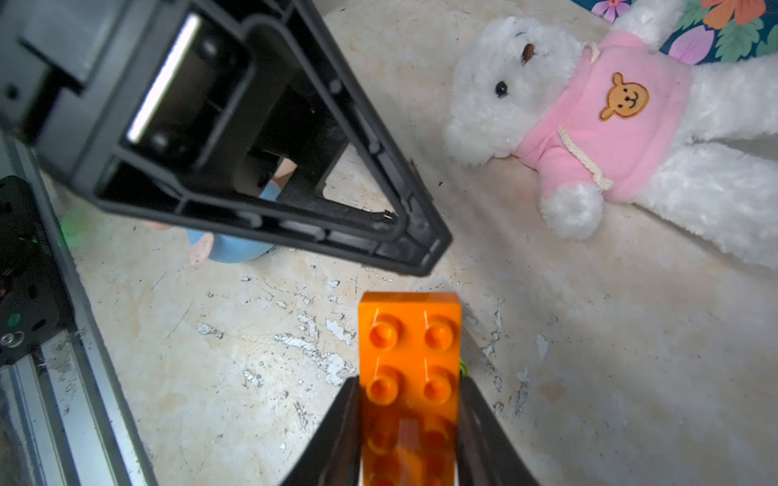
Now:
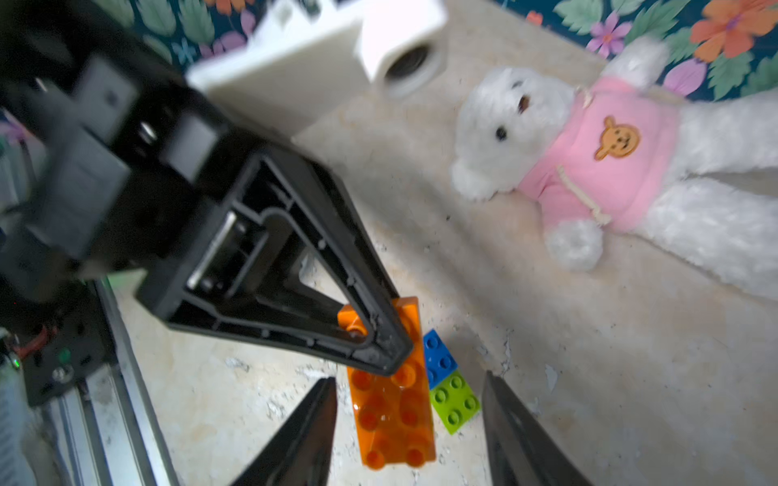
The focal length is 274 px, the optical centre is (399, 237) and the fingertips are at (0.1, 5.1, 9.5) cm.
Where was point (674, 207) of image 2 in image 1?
[678, 173]
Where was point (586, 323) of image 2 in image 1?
[579, 294]
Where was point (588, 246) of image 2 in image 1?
[588, 212]
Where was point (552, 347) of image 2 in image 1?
[544, 317]
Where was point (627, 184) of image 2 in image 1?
[632, 147]
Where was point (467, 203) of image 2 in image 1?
[461, 169]
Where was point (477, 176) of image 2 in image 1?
[473, 138]
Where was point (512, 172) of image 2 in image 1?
[511, 132]
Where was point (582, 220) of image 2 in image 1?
[582, 185]
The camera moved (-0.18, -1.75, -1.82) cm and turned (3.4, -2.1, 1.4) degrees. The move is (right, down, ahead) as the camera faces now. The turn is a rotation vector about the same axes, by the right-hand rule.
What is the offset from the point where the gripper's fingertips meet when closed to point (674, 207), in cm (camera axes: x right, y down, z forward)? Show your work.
Same point in image 1: (678, 173)
Lens distortion: small
With the camera's turn undone = (678, 173) rotated by (-3.4, 2.1, -1.4) degrees = (694, 181)
Parallax in y = 181 - 207 = -26 px
Pixels from centre = 181 - 237 = -56 px
Depth = (focal length * move down - pixels from centre * move ahead) / parallax = (274 * (-1.75) - (-56) * (-1.82)) / (-26) = (-479.5 - 101.92) / (-26) = -581.42 / (-26) = 22.4 cm
Right of the camera ~ 22.5 cm
Down from the camera ~ -2.2 cm
From the fingertips = (right, down, depth) - fingertips = (22.5, -2.2, 22.4) - (0.1, 5.1, 9.5) = (22.4, -7.3, 12.9) cm
Would closing now pinch that exact spot? no
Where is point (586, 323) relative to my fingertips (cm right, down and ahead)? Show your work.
Same point in image 1: (579, 294)
Lens distortion: small, but non-square pixels can throw off triangulation
Depth ~ 26.1 cm
Right of the camera ~ 17.8 cm
Down from the camera ~ 7.7 cm
From the fingertips = (right, down, depth) - fingertips = (17.8, 7.7, 26.1) - (0.1, 5.1, 9.5) = (17.7, 2.6, 16.6) cm
Would closing now pinch that exact spot? no
